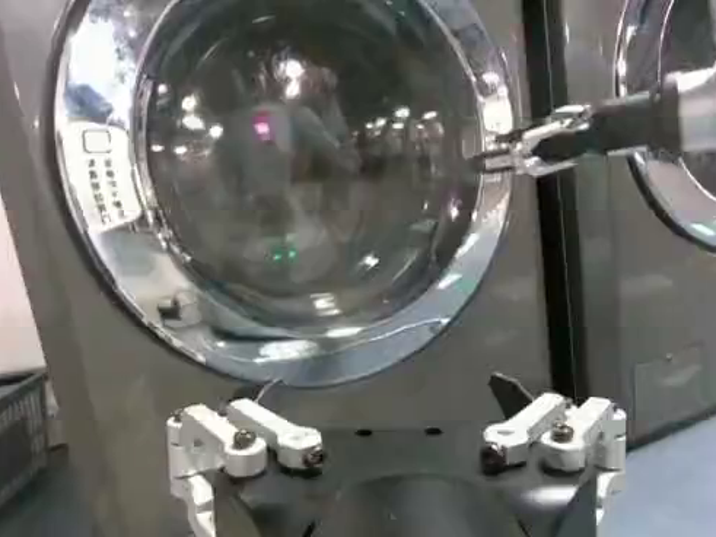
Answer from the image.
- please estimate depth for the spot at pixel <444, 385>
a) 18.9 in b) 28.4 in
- b) 28.4 in
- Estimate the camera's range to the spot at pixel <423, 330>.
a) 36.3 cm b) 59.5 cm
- b) 59.5 cm
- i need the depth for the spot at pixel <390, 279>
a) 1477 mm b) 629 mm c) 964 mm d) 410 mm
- b) 629 mm
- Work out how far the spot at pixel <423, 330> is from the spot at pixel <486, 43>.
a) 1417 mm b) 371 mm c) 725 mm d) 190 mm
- b) 371 mm
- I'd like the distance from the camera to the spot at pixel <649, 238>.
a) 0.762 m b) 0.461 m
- a) 0.762 m
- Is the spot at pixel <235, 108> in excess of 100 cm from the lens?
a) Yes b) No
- b) No
